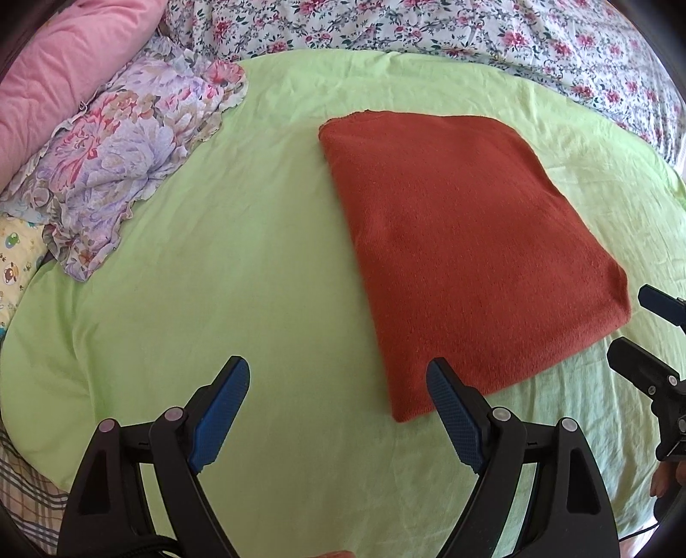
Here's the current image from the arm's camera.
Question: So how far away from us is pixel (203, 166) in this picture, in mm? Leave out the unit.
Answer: 328

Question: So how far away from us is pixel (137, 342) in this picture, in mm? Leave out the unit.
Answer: 202

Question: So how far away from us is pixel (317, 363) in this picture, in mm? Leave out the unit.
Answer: 184

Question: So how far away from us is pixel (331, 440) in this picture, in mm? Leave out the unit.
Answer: 156

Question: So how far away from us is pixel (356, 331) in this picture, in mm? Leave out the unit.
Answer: 193

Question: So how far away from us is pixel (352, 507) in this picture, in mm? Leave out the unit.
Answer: 131

